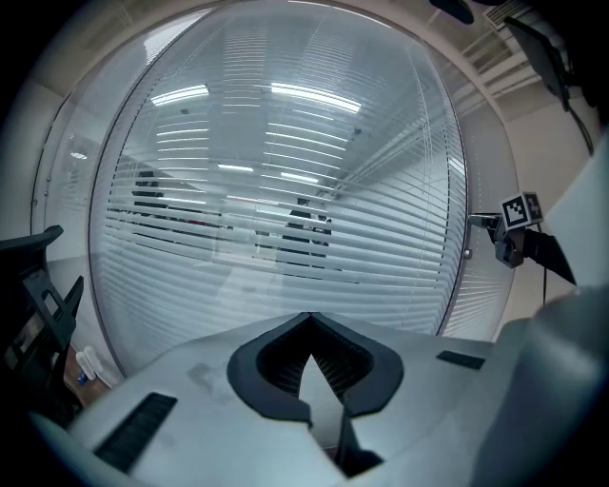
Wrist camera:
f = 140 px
So how far away from us is pixel <377, 147> in this picture, in cm? Number only.
Answer: 26.7
Please compute the straight-line distance between pixel <262, 291> and pixel <424, 281>. Report lengths in cm. Number only.
Answer: 41.9
What's the distance from my viewpoint to pixel <262, 291>, in cm? Number only.
Answer: 26.9
